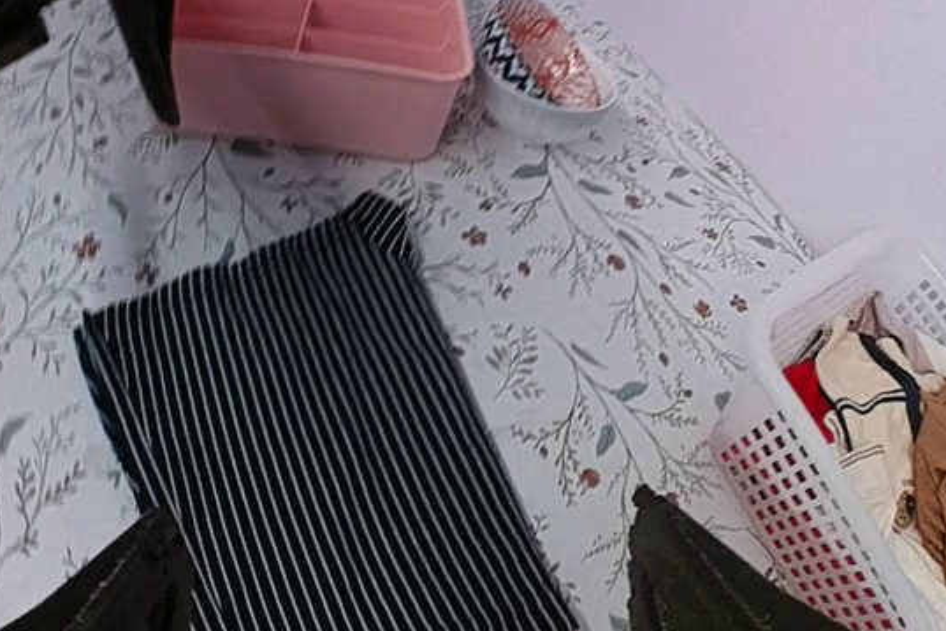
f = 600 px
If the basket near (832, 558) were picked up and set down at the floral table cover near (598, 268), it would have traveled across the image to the left.
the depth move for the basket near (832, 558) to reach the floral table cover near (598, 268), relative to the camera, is farther
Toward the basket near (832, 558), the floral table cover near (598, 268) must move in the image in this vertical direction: down.
